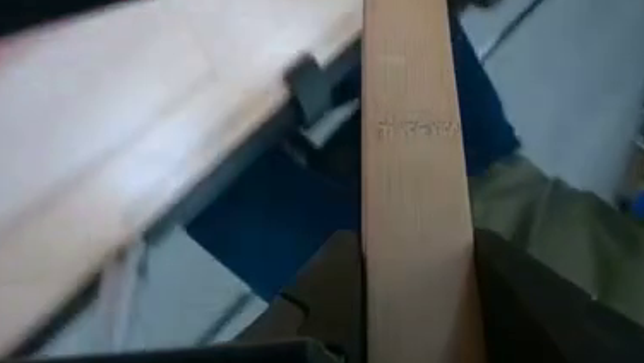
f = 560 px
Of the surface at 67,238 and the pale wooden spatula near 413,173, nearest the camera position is the pale wooden spatula near 413,173.
